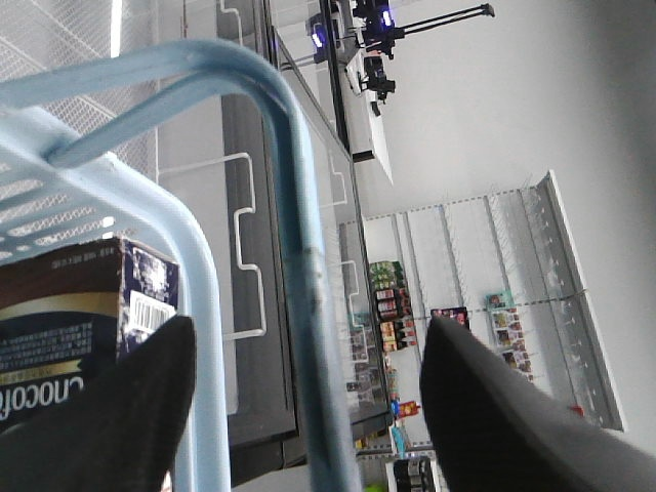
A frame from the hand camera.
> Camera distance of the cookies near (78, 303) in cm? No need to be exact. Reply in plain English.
Maybe 21 cm.
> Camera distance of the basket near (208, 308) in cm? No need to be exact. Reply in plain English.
Maybe 28 cm.
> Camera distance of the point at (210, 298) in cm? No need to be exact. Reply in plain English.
Maybe 28 cm.
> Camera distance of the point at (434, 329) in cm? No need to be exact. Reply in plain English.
Maybe 12 cm.
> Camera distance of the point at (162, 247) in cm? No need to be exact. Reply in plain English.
Maybe 27 cm.
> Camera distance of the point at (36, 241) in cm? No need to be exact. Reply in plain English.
Maybe 26 cm.
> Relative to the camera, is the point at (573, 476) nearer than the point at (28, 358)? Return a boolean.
True
